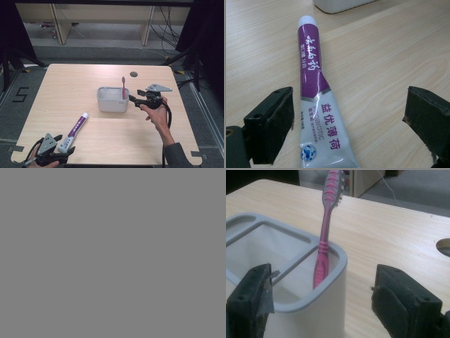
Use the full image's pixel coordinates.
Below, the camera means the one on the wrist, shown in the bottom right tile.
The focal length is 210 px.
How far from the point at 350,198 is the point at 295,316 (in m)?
0.40

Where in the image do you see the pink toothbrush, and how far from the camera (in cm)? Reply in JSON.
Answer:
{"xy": [326, 222], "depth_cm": 17.6}

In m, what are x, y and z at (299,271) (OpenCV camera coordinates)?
(-0.037, 0.017, 0.192)

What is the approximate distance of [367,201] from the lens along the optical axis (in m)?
0.47

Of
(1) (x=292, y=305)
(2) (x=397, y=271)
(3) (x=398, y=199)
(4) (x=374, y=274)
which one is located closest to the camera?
(2) (x=397, y=271)

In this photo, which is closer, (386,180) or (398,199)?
(398,199)

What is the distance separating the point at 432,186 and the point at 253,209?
1.91m

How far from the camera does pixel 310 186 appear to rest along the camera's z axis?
212.9cm

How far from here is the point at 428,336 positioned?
75 mm

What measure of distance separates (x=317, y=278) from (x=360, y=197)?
1836 millimetres

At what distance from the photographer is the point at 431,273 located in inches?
11.96

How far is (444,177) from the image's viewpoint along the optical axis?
2141 mm

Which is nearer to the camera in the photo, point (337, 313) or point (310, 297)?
point (310, 297)

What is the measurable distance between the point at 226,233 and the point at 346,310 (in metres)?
0.17

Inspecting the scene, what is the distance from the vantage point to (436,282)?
11.48 inches

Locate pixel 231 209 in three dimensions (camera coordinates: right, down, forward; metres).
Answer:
(-0.261, -0.110, 0.477)

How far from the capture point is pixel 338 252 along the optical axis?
166mm

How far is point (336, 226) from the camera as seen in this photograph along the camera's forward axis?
40.1cm
